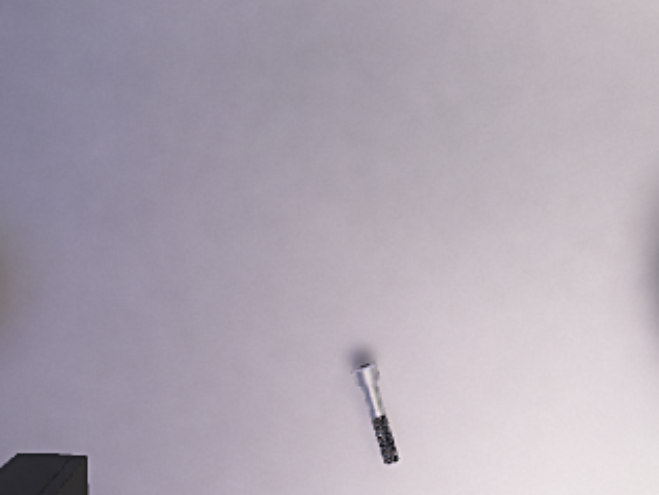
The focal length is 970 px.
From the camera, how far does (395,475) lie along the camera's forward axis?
0.782 feet

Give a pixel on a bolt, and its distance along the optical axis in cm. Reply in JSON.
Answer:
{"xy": [376, 410], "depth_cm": 23.2}

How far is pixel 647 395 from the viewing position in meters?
0.231

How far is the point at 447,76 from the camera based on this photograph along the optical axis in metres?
0.225

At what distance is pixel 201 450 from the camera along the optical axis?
241 millimetres

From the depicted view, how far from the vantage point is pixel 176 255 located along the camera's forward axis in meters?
0.236

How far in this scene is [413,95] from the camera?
0.743 feet

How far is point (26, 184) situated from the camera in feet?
0.775
